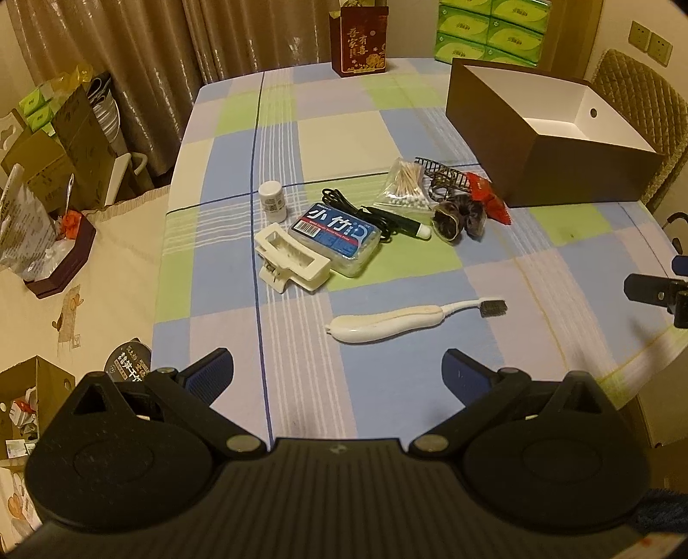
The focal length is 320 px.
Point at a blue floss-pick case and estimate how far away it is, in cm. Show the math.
Pixel: (340, 234)
Opposite edges: (306, 210), (369, 260)
Size in the image = sqrt((369 - 306)^2 + (260 - 210)^2) = 80 px
Actual size ≈ 8.7 cm
Depth = focal length * actual size / size in the image = 320 * 8.7 / 80 = 34.8 cm
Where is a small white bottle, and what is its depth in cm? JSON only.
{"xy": [273, 200], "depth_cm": 34.4}
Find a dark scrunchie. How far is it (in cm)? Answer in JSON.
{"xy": [460, 215], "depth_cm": 32.4}
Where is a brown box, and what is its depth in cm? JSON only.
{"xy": [559, 172], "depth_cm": 32.2}
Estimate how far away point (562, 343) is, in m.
0.27
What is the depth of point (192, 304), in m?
0.32
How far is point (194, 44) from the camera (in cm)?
105.9
